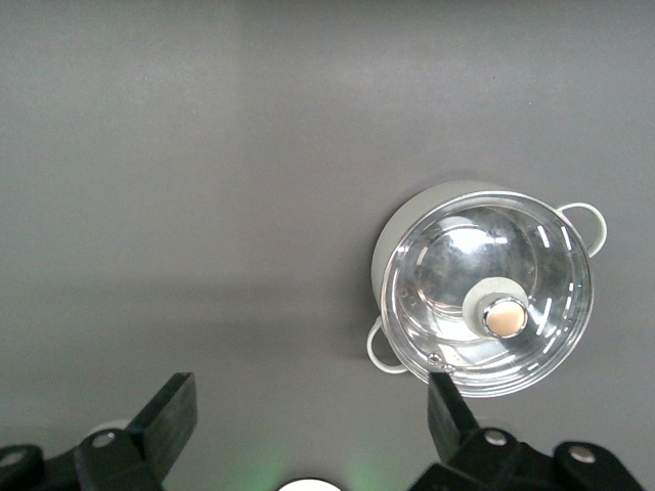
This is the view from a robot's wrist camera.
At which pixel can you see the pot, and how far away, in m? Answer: <487, 291>, 0.40 m
